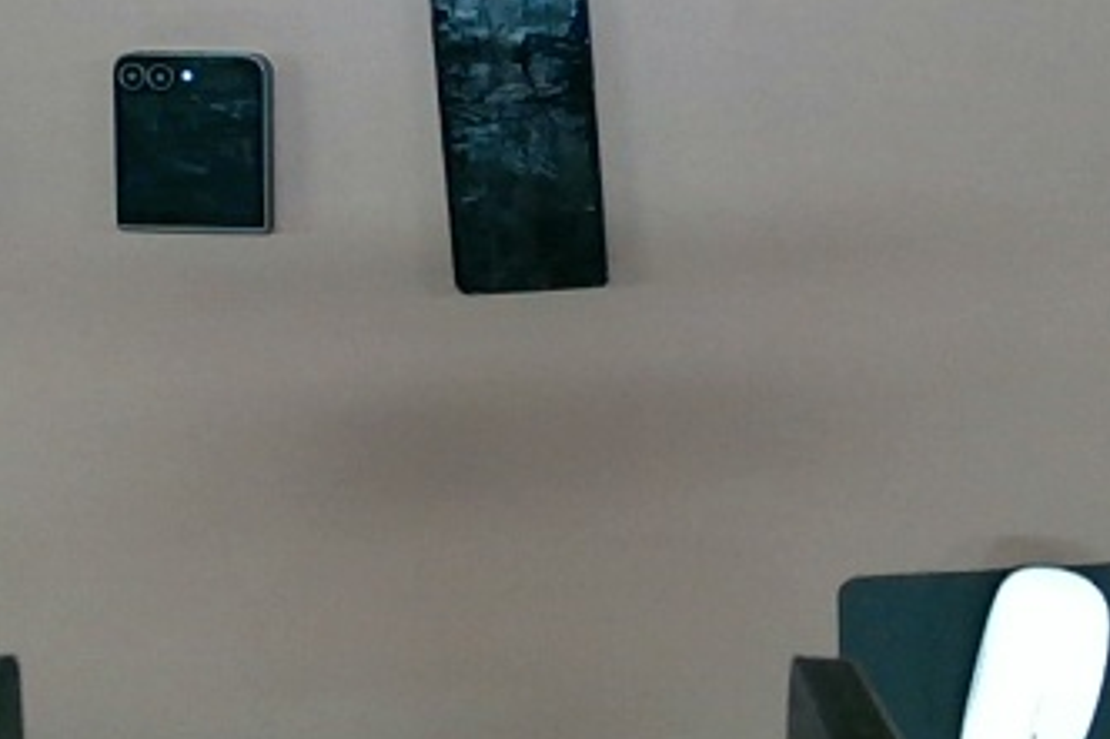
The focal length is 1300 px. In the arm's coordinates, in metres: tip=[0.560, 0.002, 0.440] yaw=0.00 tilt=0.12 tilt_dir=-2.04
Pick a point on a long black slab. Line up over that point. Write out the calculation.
Long black slab: at (519, 122)
Where the gripper would land: (520, 143)
Offset right in the picture ≈ 0.000 m
Offset up in the picture ≈ 0.010 m
Picture right, in the arm's axes = (cos(yaw), sin(yaw)) = (cos(0.00), sin(0.00)) = (1.000, 0.000)
Picture up, in the arm's axes = (-sin(yaw), cos(yaw)) = (0.000, 1.000)
Move = offset right × picture right + offset up × picture up = 0.000 × (1.000, 0.000) + 0.010 × (0.000, 1.000) = (0.000, 0.010) m
Goal = tip + move = (0.560, 0.002) + (0.000, 0.010) = (0.560, 0.012) m
Length of the move = √(0.000² + 0.010²) = 0.010 m
Lined up before the move (within 0.02 m)? 0.010 < 0.02, so yes
